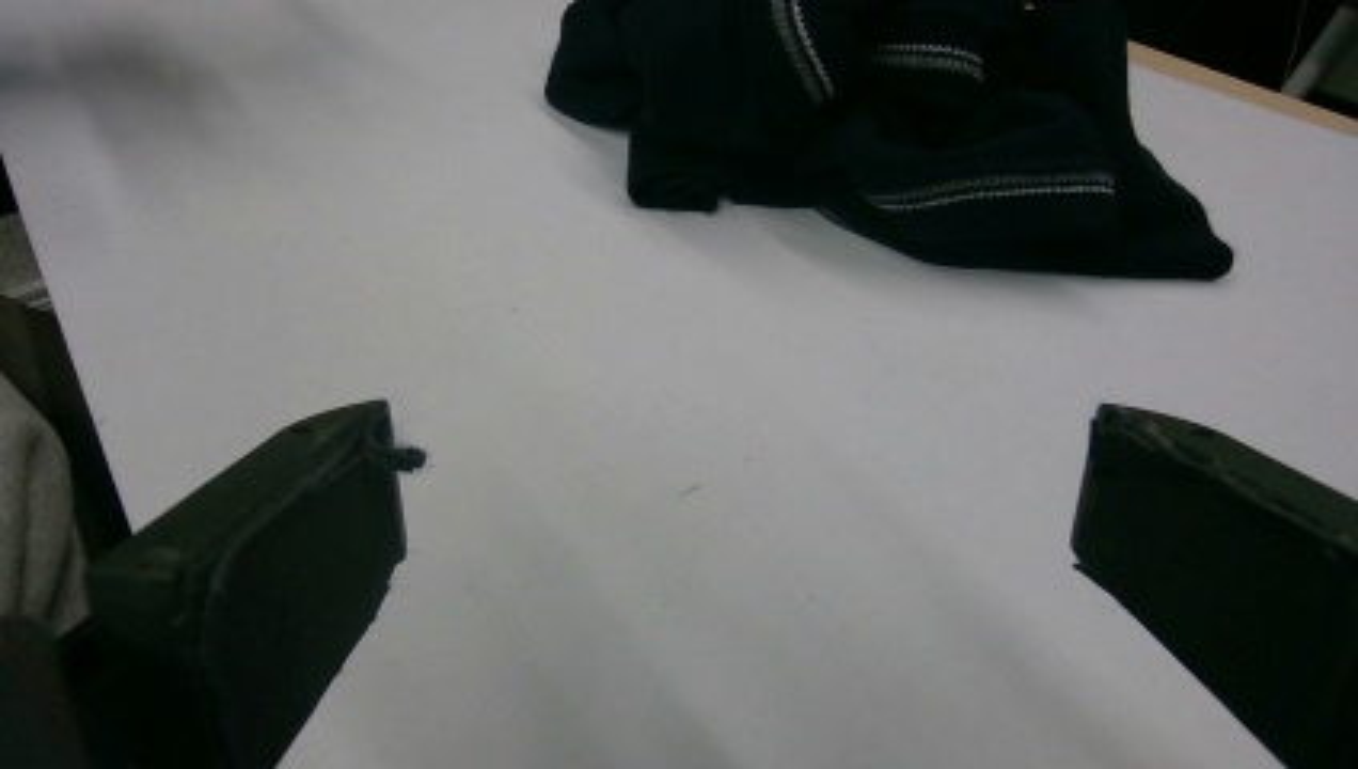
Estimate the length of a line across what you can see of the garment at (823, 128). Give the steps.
True size ≈ 22.7 cm
Endpoints: (573, 120), (1140, 140)
Apparent size = √((1140 - 573)² + (140 - 120)²) = 567 px
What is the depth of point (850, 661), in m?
0.158
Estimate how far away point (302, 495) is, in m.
0.068
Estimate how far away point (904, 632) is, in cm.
16.3
